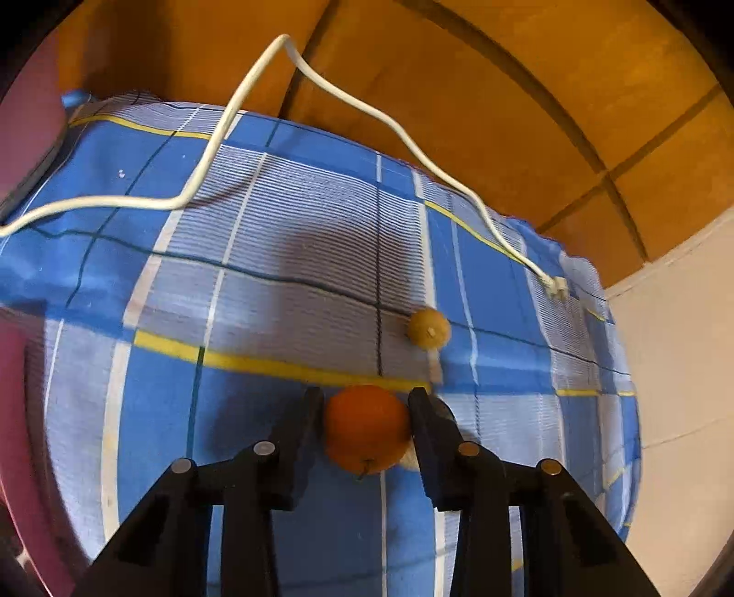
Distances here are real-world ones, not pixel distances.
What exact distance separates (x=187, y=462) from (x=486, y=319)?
0.718 feet

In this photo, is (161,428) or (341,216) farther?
(341,216)

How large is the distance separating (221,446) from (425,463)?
0.083 metres

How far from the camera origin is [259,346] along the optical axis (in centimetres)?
12.6

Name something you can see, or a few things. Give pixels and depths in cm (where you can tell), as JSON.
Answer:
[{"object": "orange", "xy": [367, 427], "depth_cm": 10.2}, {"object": "white cable", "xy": [220, 137]}]

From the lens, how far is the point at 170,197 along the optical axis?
0.124m

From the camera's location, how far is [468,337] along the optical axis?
19.7 cm

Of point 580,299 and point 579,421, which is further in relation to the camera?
point 580,299

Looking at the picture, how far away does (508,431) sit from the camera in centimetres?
18.6

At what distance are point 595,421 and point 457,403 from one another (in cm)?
30.0

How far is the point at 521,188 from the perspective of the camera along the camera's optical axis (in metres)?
0.293

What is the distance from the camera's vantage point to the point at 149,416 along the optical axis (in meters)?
0.086

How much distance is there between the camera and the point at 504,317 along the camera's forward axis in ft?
0.763

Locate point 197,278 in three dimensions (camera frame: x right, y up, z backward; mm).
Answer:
(-82, 20, -120)

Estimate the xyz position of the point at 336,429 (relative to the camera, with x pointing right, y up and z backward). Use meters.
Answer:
(-0.011, -0.042, -0.104)

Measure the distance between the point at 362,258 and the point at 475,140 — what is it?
204mm

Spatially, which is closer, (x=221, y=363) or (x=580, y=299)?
(x=221, y=363)

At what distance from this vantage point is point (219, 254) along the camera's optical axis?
0.427ft
